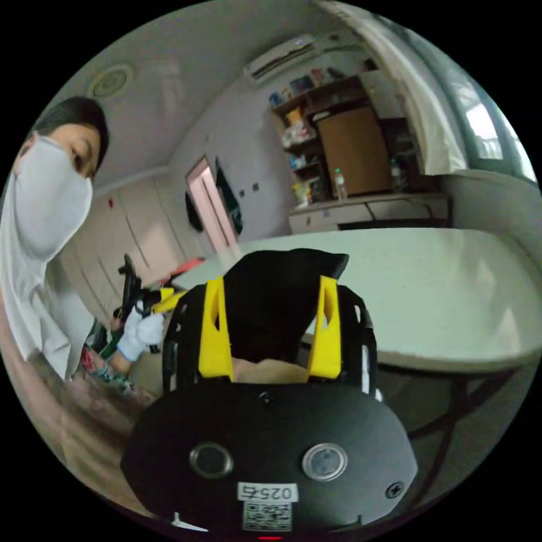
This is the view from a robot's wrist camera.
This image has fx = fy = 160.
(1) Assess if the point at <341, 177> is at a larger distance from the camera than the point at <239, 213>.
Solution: No
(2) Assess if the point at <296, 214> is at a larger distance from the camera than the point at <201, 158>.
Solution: No
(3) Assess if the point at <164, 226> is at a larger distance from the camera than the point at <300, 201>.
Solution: Yes
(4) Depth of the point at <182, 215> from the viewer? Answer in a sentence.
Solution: The camera's distance to the point at <182, 215> comes out to 3.6 m.
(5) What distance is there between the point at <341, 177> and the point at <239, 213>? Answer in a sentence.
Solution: The real-world distance between the point at <341, 177> and the point at <239, 213> is approximately 2.0 m.
